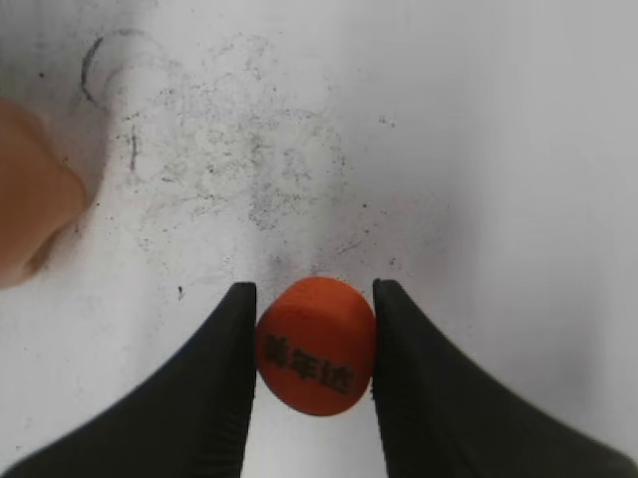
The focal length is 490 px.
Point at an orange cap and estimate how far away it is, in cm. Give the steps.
Pixel: (316, 345)
Edges: (315, 277), (315, 415)
Size in the image = 415 - 277 = 138 px
True size ≈ 3.0 cm
Distance = focal length * true size / size in the image = 490 * 3.0 / 138 = 10.7 cm
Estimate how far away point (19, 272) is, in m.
0.149
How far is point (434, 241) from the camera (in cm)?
15.6
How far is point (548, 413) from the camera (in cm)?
15.2
